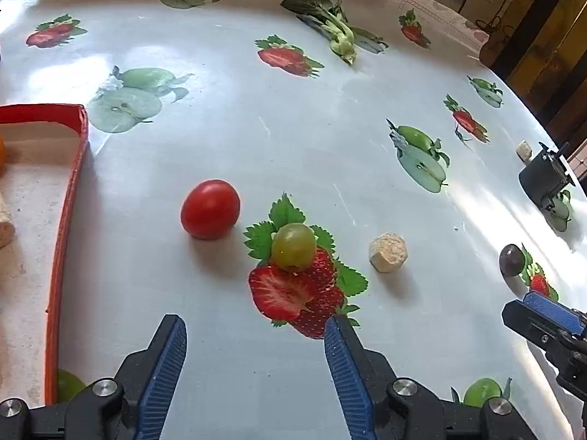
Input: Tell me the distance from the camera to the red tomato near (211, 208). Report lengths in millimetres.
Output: 177 mm.
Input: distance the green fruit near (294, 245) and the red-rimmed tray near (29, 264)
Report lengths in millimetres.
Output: 149 mm.
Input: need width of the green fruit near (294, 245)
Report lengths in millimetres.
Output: 25 mm.
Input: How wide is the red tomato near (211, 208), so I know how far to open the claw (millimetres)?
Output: 35 mm.
